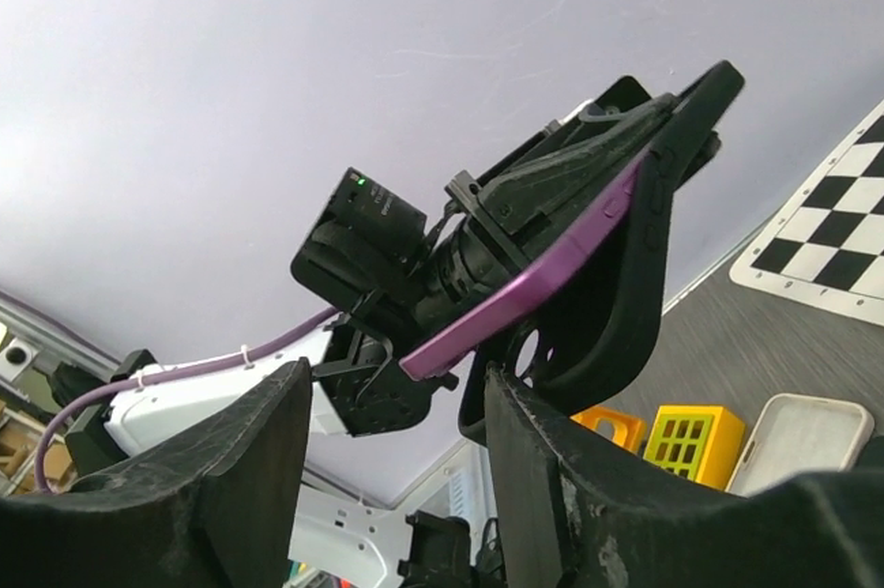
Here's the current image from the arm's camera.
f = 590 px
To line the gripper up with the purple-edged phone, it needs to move 4 cm to the right.
